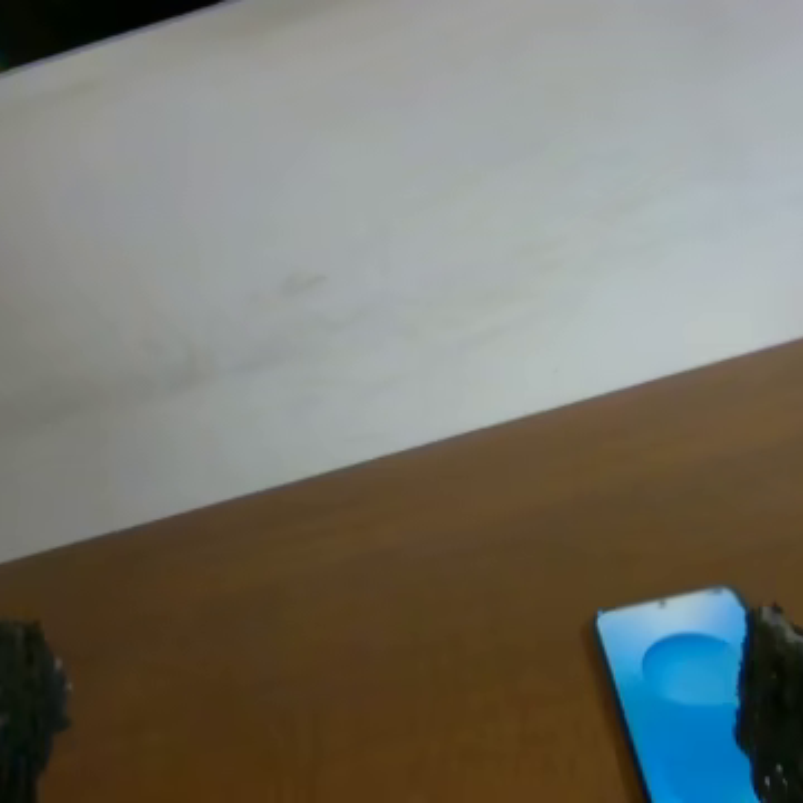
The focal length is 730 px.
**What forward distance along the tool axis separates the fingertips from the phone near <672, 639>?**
8.0 inches

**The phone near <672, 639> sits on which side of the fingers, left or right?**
Right

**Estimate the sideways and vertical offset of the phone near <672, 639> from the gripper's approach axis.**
Right 5.3 inches, down 7.6 inches

